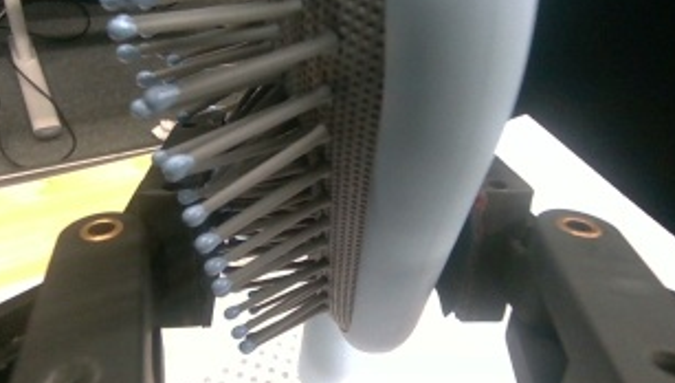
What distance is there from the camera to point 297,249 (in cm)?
8.8

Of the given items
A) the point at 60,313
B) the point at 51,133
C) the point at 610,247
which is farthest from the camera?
the point at 51,133

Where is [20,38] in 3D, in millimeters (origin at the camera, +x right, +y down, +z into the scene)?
(-923, -446, 1292)

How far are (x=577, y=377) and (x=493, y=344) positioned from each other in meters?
0.287

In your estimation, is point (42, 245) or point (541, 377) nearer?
point (541, 377)

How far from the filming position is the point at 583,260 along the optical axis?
0.074 m

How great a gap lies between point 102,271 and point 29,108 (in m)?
1.414

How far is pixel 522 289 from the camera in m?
0.087

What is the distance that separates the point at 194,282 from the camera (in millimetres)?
83

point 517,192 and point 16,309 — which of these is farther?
point 517,192

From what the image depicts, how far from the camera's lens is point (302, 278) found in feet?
0.298

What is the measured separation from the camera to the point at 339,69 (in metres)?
0.064

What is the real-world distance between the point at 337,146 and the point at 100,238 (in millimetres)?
41

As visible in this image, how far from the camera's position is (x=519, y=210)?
0.295ft

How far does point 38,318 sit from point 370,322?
5.8cm

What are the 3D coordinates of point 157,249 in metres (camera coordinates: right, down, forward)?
(-0.032, 0.010, 0.081)

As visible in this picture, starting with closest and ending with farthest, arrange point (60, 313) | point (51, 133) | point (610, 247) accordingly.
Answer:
point (60, 313) < point (610, 247) < point (51, 133)

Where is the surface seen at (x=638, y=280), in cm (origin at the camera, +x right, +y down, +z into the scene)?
(4.2, 1.2, 7.1)

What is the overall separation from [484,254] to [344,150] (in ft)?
0.125

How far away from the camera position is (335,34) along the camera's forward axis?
6.1 cm

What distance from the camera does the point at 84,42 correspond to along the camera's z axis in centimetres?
151.8

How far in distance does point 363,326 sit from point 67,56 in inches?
65.99

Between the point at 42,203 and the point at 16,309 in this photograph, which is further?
the point at 42,203
